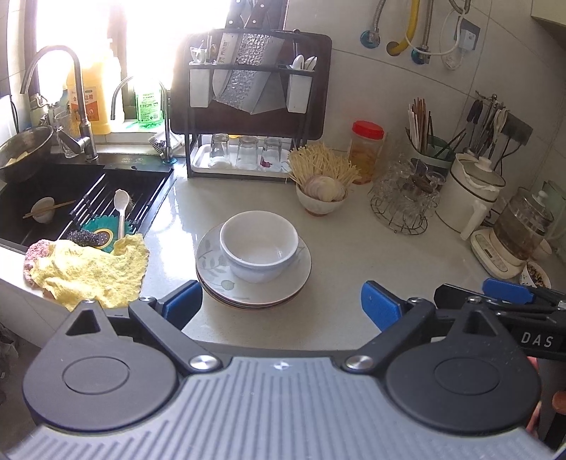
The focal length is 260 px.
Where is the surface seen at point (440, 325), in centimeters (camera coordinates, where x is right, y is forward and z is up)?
(6.1, 8.3, -3.9)

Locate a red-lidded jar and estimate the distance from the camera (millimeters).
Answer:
(366, 150), 695 millimeters

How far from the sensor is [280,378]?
0.054m

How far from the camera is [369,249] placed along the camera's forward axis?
0.547m

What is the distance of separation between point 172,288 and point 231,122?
0.433 metres

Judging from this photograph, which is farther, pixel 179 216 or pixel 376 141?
pixel 376 141

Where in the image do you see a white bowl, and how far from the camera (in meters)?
[259,245], 0.452 meters

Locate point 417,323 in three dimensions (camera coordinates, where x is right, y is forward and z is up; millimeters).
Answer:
(45, 75, -34)

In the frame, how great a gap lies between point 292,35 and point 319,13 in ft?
0.579

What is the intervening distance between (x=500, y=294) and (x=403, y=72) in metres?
0.677

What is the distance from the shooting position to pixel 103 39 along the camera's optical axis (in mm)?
595

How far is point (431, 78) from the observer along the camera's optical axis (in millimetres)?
619

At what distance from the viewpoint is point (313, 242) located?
54.2 centimetres

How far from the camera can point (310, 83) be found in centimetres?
52.8

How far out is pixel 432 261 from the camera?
54.4 centimetres

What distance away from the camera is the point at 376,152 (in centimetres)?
70.4

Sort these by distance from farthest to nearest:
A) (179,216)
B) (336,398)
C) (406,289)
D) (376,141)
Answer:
(376,141) → (179,216) → (406,289) → (336,398)

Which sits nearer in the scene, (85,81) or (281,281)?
(281,281)

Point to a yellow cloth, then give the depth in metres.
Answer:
(91,272), 0.380 metres

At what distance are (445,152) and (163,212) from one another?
0.819m
